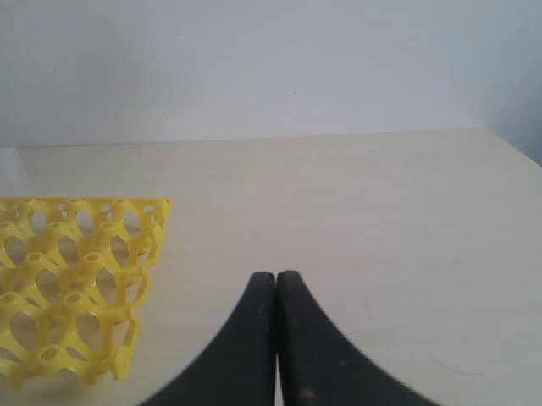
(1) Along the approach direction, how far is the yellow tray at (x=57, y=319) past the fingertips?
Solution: The along-axis distance from the fingertips to the yellow tray at (x=57, y=319) works out to 17.4 centimetres.
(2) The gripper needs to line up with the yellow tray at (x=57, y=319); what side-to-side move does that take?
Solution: The left-right offset of the yellow tray at (x=57, y=319) with respect to the end effector is 16.6 centimetres to the left.
